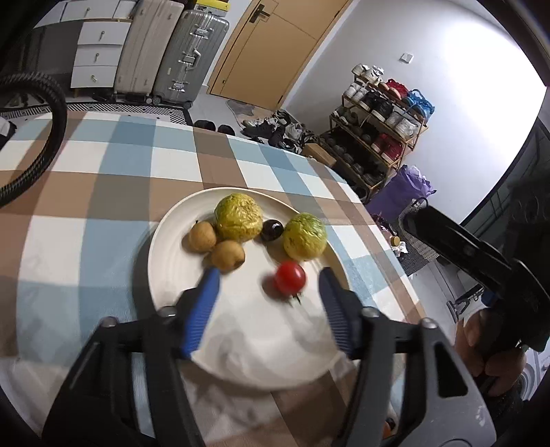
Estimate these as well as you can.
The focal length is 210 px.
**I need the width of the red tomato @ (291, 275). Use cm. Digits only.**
3.2

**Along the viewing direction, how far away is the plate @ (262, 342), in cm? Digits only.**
16.5

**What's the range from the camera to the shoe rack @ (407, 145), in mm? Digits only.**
1366

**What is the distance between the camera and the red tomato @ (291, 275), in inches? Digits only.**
8.0

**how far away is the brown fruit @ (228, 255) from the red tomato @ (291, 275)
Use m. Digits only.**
0.066

